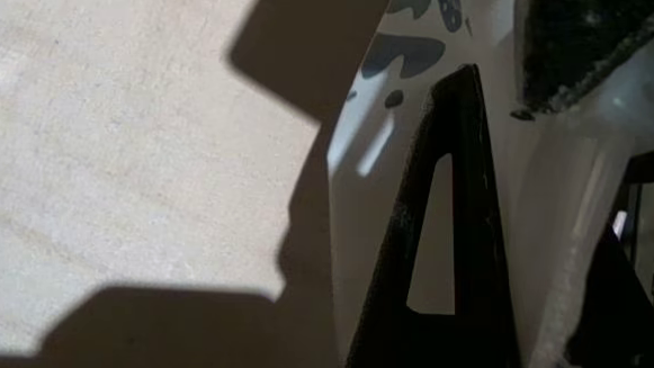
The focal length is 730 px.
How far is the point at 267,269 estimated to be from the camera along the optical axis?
0.575 feet

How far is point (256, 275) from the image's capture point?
0.572ft

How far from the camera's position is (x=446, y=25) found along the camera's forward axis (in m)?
0.125

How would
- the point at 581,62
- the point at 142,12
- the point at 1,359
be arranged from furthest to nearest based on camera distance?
the point at 142,12, the point at 1,359, the point at 581,62

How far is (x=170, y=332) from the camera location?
0.548ft

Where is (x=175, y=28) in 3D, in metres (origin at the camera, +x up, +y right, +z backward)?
(0.038, -0.037, -0.181)

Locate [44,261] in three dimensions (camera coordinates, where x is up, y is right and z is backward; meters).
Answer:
(-0.016, -0.059, -0.163)

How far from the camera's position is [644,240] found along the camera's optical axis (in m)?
0.377

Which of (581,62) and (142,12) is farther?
(142,12)

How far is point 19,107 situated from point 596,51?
0.471 feet

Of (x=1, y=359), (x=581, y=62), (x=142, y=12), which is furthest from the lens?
(x=142, y=12)

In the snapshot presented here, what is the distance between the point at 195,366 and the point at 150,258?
26mm

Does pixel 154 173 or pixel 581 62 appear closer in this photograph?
pixel 581 62

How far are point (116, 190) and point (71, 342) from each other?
0.033 metres

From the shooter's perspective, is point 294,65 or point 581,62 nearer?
point 581,62

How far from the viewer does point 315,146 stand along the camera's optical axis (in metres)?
0.185

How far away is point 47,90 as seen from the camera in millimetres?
171

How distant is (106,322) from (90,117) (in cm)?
4.5

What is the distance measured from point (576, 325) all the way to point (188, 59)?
0.420ft

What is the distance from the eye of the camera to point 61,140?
0.169m

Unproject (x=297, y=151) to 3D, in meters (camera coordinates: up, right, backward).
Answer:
(0.008, -0.007, -0.183)

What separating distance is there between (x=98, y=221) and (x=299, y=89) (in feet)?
0.185

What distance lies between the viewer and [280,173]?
0.181 m
